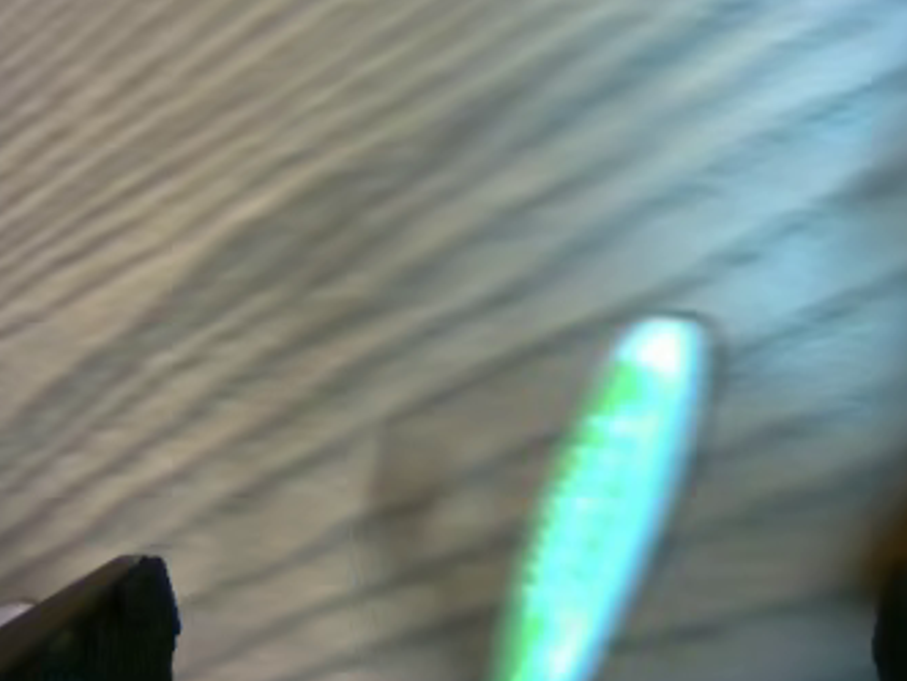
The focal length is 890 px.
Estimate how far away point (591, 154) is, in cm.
11.2
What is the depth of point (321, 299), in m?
0.13
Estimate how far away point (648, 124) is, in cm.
10.8
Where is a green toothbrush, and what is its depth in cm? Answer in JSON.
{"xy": [626, 444], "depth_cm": 11.3}
